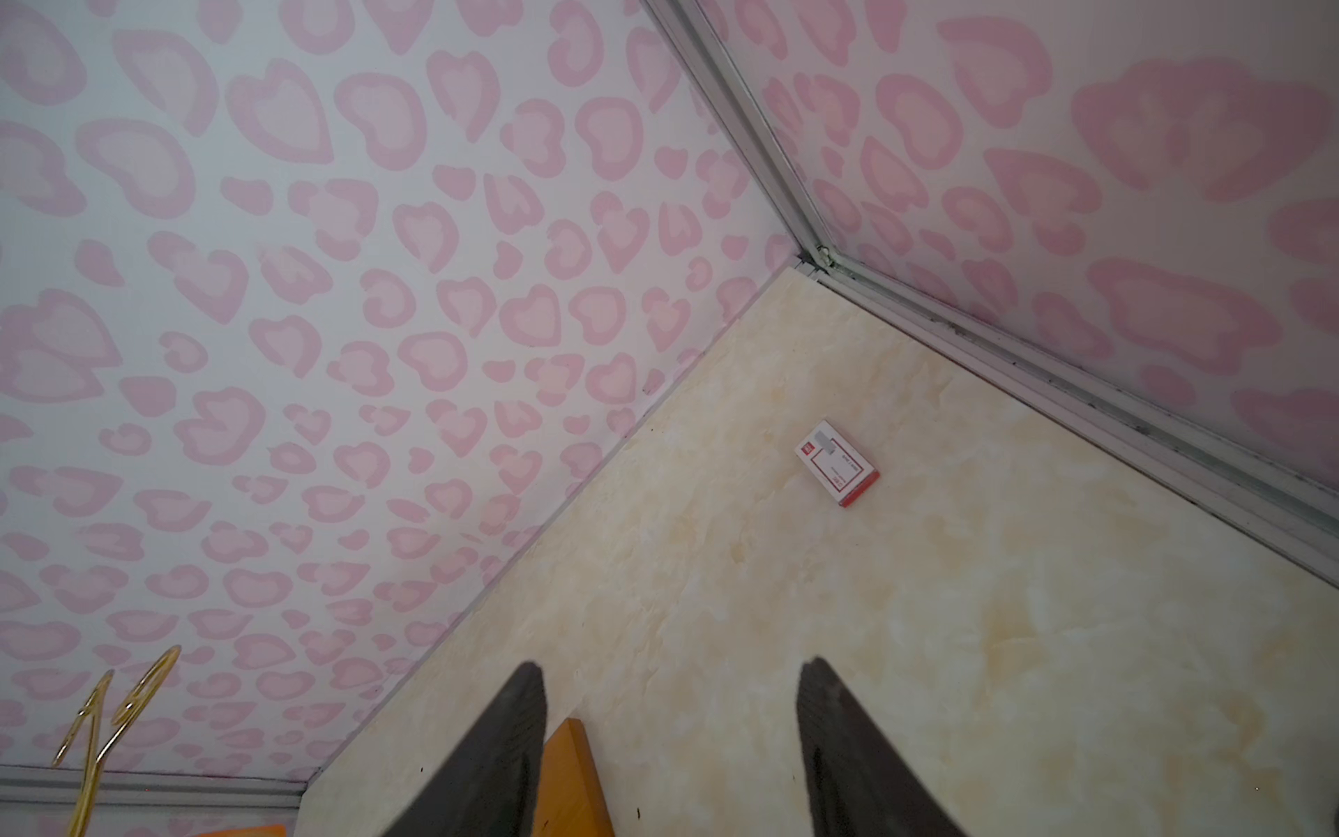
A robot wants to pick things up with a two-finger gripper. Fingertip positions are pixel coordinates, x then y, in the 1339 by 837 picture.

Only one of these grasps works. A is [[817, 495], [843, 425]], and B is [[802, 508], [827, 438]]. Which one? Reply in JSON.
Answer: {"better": "A", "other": "finger_hits_object"}

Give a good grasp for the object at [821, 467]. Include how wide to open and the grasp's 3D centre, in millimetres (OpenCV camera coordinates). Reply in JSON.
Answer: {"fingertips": [[810, 488], [862, 439]], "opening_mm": 60, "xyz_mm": [152, 36, 413]}

